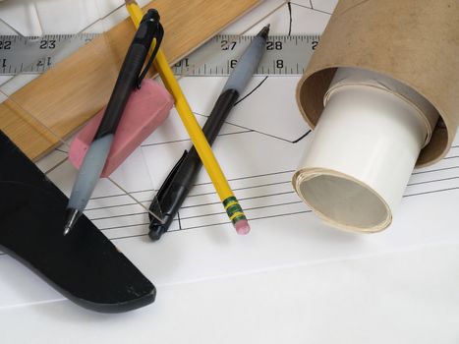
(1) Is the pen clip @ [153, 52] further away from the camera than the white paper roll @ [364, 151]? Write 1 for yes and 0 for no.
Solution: 1
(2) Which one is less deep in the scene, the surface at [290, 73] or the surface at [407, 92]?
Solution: The nearer one is the surface at [407, 92].
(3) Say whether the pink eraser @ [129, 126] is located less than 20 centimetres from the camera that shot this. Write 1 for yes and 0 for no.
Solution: 0
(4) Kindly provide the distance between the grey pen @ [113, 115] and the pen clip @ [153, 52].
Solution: Somewhere around 5.3 centimetres.
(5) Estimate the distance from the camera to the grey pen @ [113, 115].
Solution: The depth is 51.2 centimetres.
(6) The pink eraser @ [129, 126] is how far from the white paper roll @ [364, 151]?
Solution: My estimate is 13.5 centimetres.
